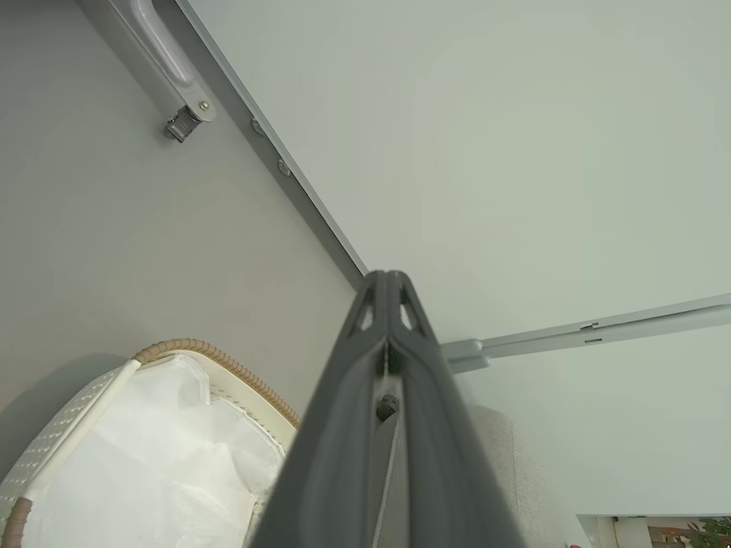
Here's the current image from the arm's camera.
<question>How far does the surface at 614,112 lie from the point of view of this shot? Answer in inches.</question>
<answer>20.4 in</answer>
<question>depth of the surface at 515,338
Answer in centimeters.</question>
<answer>87.9 cm</answer>
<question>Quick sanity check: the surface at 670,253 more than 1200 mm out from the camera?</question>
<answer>No</answer>
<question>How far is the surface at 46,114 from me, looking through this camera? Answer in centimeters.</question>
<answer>43.8 cm</answer>
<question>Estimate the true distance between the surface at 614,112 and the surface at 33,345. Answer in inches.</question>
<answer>31.0 in</answer>
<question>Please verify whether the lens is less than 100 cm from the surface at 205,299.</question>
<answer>Yes</answer>
